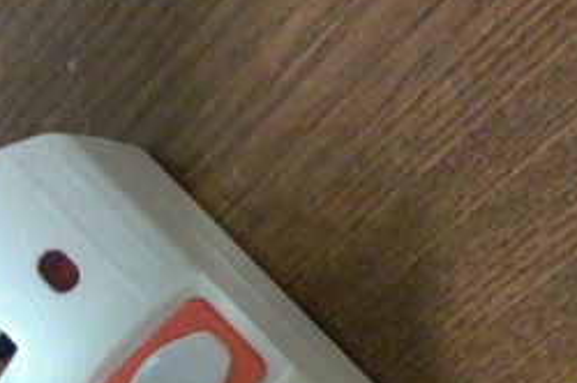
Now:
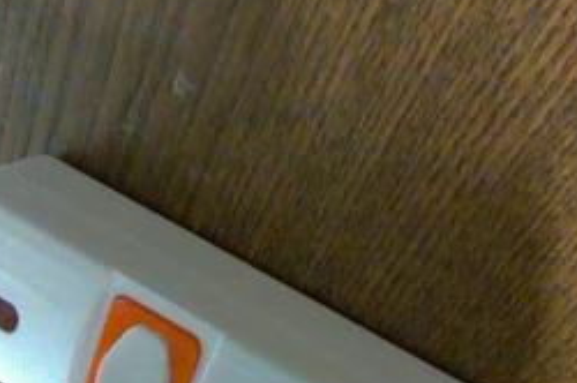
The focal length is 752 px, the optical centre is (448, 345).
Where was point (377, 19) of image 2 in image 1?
[431, 172]
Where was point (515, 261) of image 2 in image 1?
out of view
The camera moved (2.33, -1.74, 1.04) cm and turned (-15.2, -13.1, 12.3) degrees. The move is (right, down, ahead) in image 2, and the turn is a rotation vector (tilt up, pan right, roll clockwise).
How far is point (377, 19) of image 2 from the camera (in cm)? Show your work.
Same point in image 1: (431, 172)
Lens distortion: small
Corrected for the turn = (431, 172) rotated by (15.2, 13.1, -12.3) degrees = (547, -72)
Parallax in x = 547 - 377 = 170 px
Pixels from centre = 547 - 448 = 99 px
Depth = (focal length * move right - pixels from centre * move ahead) / parallax = (752 * 2.33 - 99 * 1.04) / 170 = (1752.16 - 102.96) / 170 = 1649.2 / 170 = 9.7 cm
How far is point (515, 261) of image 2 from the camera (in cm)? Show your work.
Same point in image 1: out of view, so can't triangulate
Depth by eye: about 10.4 cm
